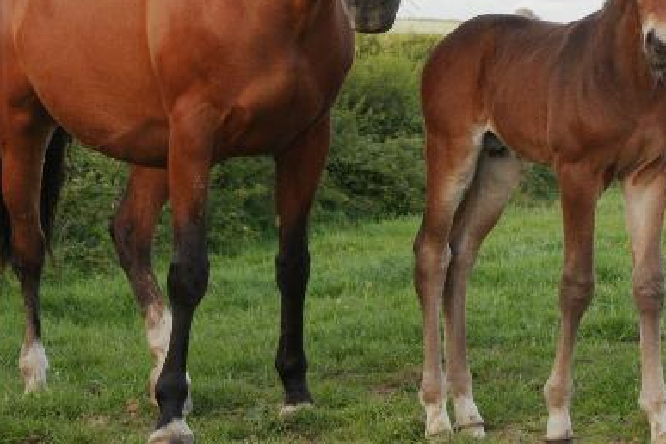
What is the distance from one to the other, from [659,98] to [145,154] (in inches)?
101

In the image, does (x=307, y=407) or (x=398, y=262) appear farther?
(x=398, y=262)

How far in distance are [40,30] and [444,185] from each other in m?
2.35

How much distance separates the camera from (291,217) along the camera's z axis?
6.40 metres

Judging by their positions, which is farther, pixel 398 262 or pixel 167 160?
pixel 398 262

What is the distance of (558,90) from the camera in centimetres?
572

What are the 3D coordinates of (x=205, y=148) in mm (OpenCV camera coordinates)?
(-565, -326, 5832)

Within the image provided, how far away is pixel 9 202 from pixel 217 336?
1614mm

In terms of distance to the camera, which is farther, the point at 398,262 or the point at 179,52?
the point at 398,262

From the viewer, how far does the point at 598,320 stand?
8.06 meters

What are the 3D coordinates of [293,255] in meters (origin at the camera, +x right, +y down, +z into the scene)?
(-0.19, 0.16, 6.45)

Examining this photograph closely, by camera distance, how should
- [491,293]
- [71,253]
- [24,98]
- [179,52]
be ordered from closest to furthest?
[179,52]
[24,98]
[491,293]
[71,253]

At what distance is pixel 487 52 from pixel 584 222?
1142 mm

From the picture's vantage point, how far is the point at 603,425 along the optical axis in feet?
19.5

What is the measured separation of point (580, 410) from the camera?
6217 mm

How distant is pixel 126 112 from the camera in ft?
21.2

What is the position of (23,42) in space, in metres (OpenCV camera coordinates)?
(-1.66, -0.97, 7.06)

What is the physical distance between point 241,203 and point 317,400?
744 centimetres

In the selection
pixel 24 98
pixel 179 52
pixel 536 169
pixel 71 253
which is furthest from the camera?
pixel 536 169

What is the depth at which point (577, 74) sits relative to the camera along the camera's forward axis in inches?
224

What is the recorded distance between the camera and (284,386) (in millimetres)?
6547

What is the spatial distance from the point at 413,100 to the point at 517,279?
9588mm

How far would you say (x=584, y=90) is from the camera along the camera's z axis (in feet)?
18.4
